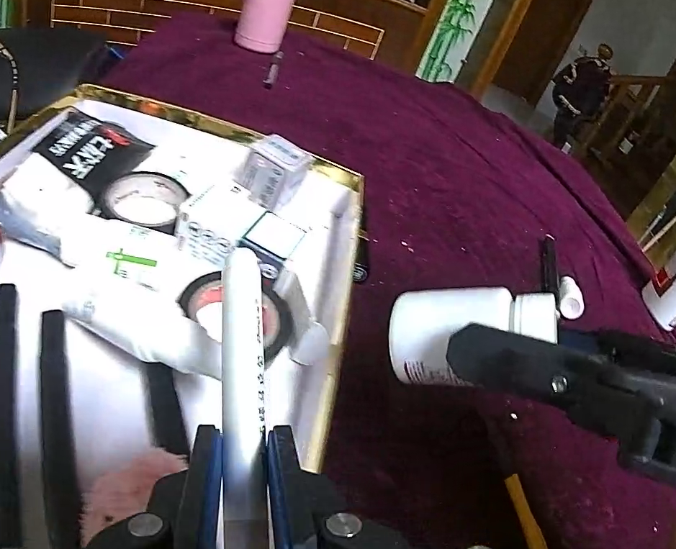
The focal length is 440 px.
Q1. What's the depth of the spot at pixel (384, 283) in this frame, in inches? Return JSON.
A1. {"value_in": 12.7}

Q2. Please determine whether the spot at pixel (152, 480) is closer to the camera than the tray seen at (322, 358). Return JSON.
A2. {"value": true}

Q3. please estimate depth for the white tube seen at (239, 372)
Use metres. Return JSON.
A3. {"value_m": 0.120}

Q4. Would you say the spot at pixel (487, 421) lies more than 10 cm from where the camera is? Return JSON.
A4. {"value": true}

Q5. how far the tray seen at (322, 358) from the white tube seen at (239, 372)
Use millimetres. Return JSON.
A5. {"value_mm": 95}

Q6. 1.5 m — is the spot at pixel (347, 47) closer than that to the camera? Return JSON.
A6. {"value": true}

